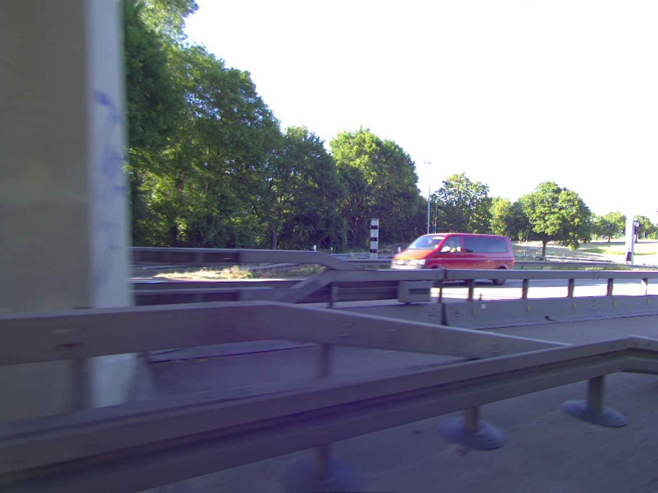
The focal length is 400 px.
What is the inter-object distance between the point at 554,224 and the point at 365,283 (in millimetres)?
72523

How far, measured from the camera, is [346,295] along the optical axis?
5.94m

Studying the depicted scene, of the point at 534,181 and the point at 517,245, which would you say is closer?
the point at 517,245

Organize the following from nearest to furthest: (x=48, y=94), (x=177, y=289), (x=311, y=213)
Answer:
(x=48, y=94), (x=177, y=289), (x=311, y=213)

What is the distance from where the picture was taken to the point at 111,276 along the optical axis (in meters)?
3.16

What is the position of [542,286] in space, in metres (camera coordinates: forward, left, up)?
(13.61, -7.41, -1.32)

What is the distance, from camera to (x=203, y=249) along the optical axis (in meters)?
4.88

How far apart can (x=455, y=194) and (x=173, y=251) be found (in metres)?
73.3

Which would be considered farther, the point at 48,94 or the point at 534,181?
the point at 534,181

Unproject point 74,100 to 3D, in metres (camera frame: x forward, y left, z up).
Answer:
(2.80, 1.68, 0.93)

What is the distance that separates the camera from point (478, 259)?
1491 cm

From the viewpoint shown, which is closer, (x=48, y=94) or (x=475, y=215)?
(x=48, y=94)

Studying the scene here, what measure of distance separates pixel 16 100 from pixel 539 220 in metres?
76.4

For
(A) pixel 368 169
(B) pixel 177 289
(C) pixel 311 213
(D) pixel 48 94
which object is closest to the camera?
(D) pixel 48 94

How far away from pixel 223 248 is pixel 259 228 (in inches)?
1192

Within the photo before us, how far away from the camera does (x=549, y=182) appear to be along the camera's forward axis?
7117cm

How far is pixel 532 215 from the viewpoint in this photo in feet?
227

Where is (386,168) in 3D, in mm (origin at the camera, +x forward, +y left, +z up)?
(52814, -7617, 9888)

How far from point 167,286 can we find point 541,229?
80.4 m

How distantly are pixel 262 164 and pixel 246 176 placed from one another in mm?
1494

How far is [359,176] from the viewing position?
4530 centimetres

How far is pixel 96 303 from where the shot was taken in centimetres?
297

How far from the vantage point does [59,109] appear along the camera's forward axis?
2.76m
